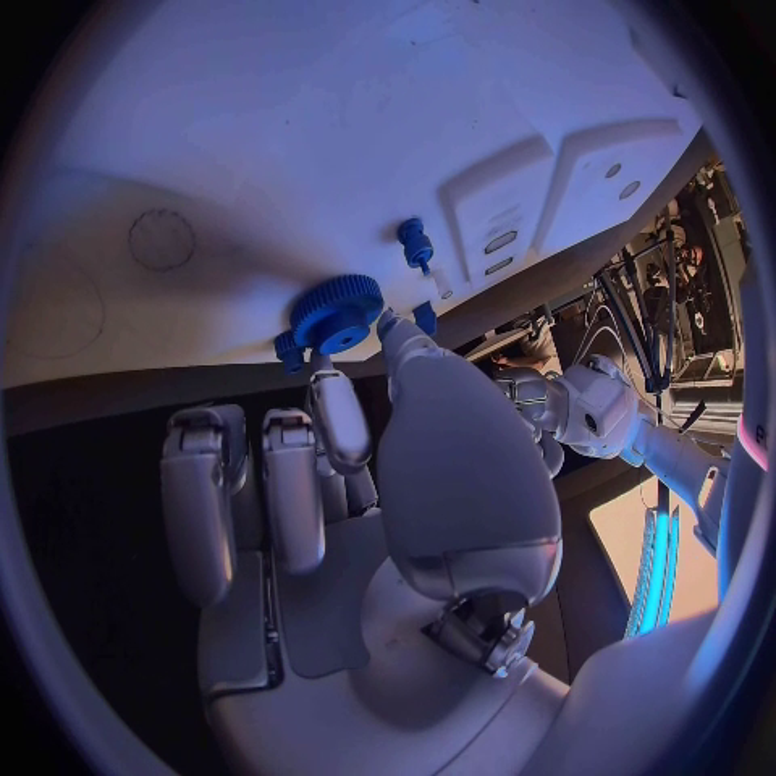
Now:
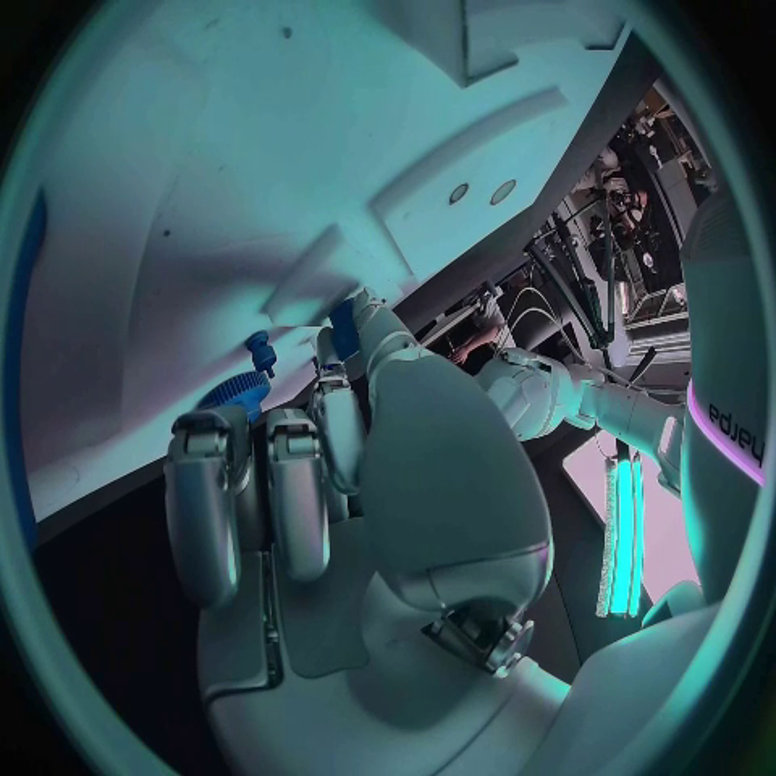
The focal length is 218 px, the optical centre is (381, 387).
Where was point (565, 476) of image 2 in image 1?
[590, 528]
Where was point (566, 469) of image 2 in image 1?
[593, 522]
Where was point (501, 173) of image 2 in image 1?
[636, 171]
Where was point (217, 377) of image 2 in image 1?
[342, 263]
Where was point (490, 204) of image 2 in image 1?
[616, 198]
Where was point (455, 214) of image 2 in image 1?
[599, 192]
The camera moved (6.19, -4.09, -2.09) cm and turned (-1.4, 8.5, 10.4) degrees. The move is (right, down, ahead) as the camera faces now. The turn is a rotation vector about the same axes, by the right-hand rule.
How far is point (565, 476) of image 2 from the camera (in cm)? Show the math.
In image 1: (590, 528)
Lens distortion: too large to triangulate
Estimated depth ~ 164.7 cm
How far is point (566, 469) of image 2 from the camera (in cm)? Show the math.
In image 1: (593, 522)
Lens distortion: too large to triangulate
Estimated depth ~ 165.1 cm
